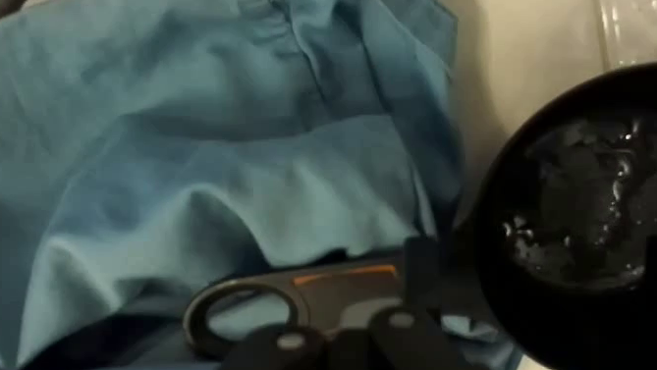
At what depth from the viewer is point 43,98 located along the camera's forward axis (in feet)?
0.725

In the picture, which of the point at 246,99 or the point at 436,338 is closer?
the point at 436,338

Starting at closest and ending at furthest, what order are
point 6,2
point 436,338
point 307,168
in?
point 436,338
point 307,168
point 6,2

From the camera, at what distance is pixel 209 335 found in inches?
7.68

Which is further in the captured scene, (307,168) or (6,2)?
(6,2)

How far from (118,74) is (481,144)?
0.113 metres

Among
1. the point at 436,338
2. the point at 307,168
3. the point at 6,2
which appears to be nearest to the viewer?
the point at 436,338

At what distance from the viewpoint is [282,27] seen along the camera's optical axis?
0.219 m

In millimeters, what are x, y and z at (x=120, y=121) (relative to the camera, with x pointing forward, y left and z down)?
(229, 62, -19)

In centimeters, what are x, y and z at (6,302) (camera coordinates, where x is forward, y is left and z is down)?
(19.8, 8.2, 3.1)

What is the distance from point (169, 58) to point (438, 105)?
3.21 inches

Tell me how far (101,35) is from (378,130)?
84 millimetres

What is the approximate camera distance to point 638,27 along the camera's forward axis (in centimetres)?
21.8

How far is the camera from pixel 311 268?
186 mm

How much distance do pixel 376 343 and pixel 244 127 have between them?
0.378 ft

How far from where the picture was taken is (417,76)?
21.1 cm

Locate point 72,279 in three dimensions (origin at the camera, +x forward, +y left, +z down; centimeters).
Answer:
(18.9, 6.3, 2.4)

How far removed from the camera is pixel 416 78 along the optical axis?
0.212 metres

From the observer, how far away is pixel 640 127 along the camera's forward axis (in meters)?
0.218

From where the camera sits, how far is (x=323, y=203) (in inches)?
7.01

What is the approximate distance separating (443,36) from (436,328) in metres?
0.107

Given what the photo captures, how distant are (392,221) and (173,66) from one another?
0.088 m
